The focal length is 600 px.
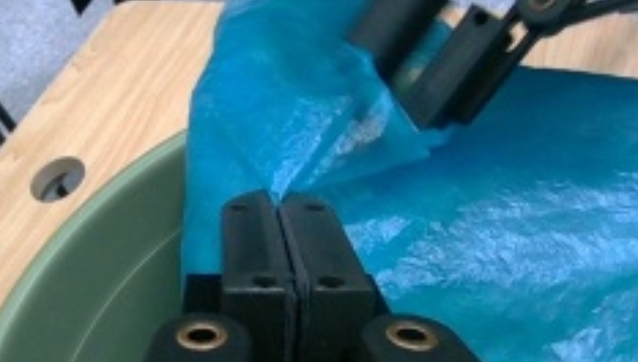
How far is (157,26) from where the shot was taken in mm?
599

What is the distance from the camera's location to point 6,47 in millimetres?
1736

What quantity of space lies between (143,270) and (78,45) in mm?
1682

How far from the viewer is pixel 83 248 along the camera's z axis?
0.577ft

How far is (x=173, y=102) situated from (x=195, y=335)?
1.535ft

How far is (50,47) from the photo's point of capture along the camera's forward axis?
1697mm

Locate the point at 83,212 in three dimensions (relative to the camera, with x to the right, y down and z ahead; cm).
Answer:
(-7.3, 1.0, 17.7)

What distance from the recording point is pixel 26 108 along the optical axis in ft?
5.008

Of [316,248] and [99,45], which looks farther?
[99,45]

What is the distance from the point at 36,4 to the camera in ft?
6.188

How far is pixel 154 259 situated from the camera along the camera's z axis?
0.199 meters

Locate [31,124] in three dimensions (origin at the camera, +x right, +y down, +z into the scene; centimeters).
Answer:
(-26.9, -5.4, 52.6)

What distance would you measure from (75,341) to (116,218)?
0.041 meters

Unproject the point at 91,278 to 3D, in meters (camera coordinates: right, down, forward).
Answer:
(-0.072, 0.031, 0.180)

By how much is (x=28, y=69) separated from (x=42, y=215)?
1.394m

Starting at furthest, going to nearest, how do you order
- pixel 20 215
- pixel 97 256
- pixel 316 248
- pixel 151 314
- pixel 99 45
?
pixel 99 45, pixel 20 215, pixel 151 314, pixel 97 256, pixel 316 248

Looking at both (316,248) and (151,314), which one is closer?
(316,248)

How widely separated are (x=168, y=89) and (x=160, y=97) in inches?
0.47

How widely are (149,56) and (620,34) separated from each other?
391 millimetres

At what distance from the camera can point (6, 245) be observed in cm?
43.5

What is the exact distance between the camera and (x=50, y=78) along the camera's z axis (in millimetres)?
1601

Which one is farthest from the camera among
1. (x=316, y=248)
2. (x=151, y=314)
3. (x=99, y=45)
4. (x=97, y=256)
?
(x=99, y=45)
